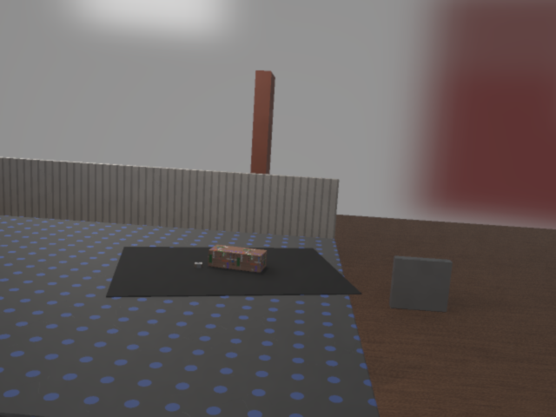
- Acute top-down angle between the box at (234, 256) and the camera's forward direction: 78 deg
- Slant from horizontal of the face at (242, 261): 90 deg
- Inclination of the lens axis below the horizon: 10 deg
